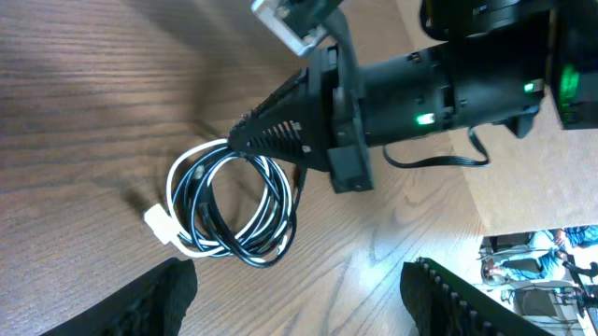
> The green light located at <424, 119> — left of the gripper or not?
No.
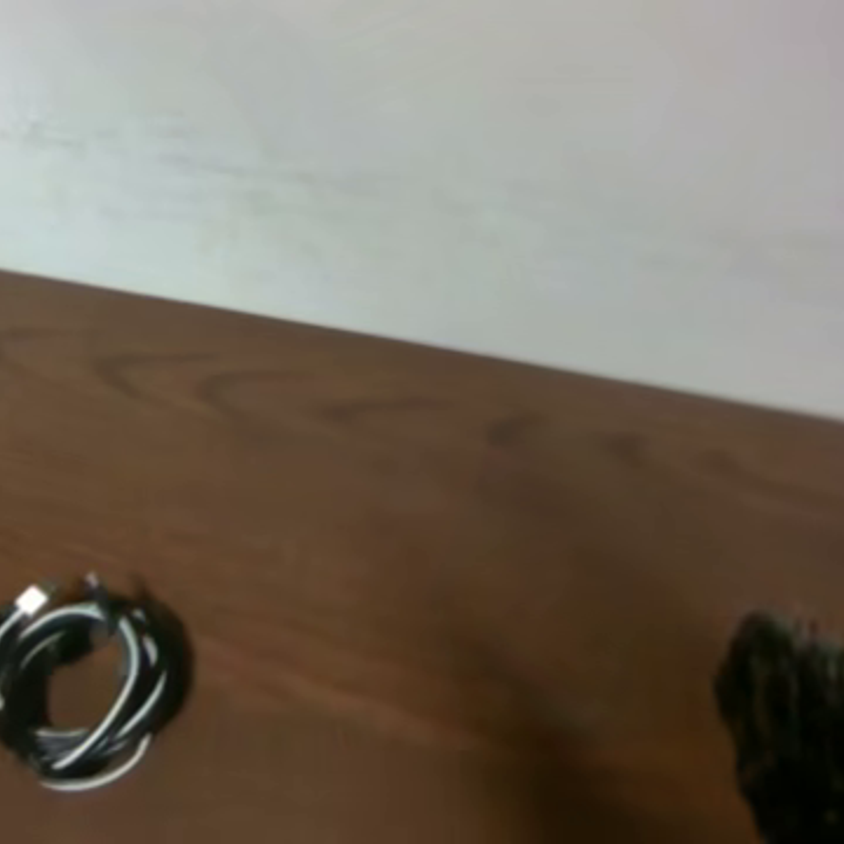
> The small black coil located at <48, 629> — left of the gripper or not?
Yes.
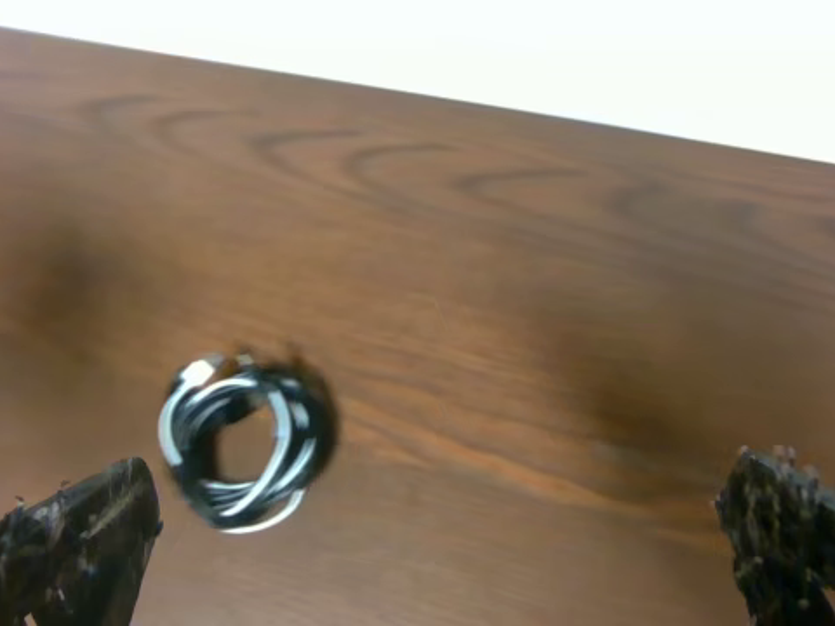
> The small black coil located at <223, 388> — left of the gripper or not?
Yes.
